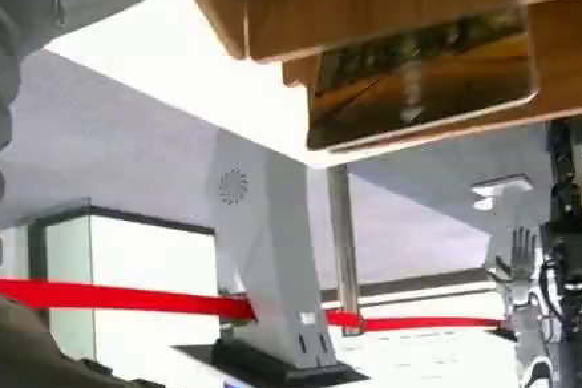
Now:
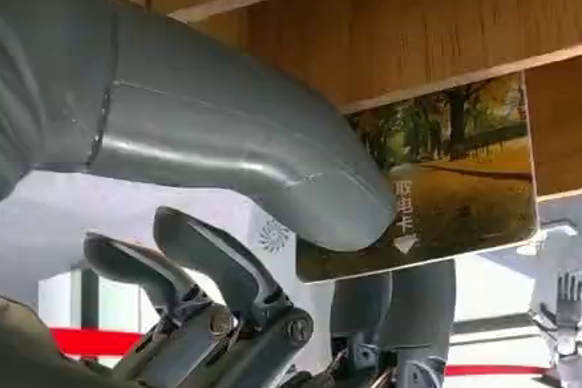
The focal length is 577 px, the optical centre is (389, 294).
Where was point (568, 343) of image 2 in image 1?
[521, 294]
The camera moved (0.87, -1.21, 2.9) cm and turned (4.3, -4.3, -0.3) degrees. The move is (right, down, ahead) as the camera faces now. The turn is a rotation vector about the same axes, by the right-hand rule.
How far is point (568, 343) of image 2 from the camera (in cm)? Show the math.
Same point in image 1: (521, 294)
Lens distortion: small
Corrected for the turn = (521, 294) rotated by (-4.3, 4.3, 0.3) degrees = (568, 339)
Disparity in y = 339 - 343 = -4 px, too small to triangulate
Depth by eye: about 194.5 cm
